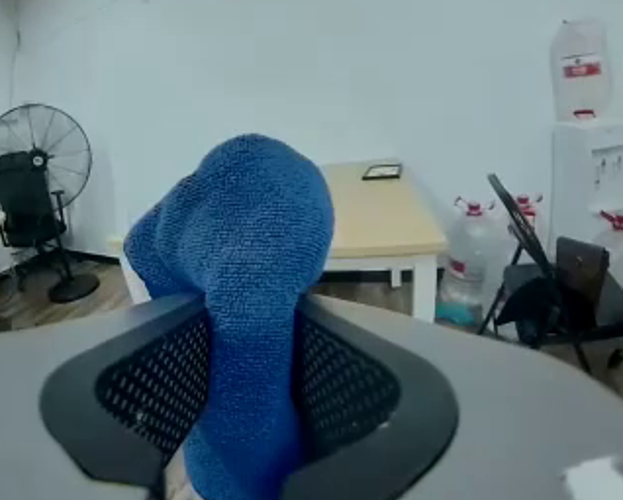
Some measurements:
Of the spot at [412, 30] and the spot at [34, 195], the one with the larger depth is the spot at [34, 195].
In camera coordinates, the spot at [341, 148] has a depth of 156 centimeters.
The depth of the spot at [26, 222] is 175 centimeters.
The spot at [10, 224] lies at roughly 173 centimeters from the camera.
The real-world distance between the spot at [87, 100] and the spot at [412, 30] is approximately 232 centimeters.
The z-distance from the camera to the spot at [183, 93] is 153 centimeters.
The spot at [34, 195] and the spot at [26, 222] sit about 28 centimeters from each other.
